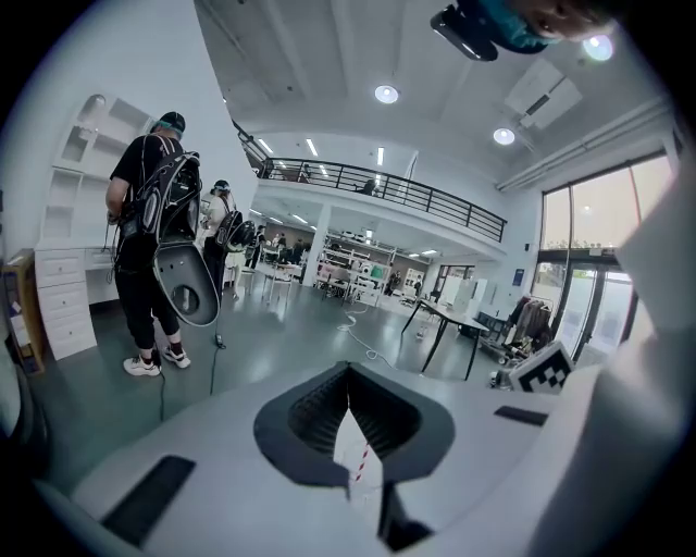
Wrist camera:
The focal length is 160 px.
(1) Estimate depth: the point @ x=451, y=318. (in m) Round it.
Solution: 1.8
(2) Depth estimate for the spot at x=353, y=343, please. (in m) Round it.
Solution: 2.2
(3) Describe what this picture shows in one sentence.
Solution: A fisheye view from a gripper in a large white two-level workspace, with people wearing backpack-like gear by a white shelving unit on the left, tables further back, and glass doors on the right.
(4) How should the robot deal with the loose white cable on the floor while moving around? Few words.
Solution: Steer around it, don't snag it
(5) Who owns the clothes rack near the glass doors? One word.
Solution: Unknown
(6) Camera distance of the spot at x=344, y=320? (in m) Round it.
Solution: 2.9
